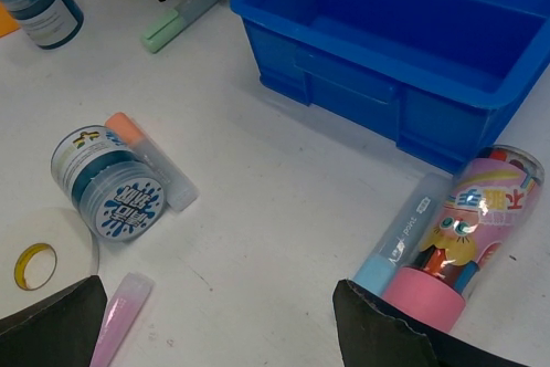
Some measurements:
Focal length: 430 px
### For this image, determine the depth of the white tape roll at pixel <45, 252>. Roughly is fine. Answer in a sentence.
The camera is separated from the white tape roll at pixel <45, 252> by 370 mm.

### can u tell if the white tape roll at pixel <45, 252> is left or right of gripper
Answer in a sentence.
With respect to the fingers, the white tape roll at pixel <45, 252> is located on the left.

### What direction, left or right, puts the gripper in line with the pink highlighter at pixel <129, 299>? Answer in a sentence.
To grasp the pink highlighter at pixel <129, 299>, the jaws have to slide left.

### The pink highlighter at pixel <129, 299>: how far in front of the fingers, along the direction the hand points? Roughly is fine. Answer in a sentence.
Measured along the approach axis, the fingertips are short of the pink highlighter at pixel <129, 299> by 93 mm.

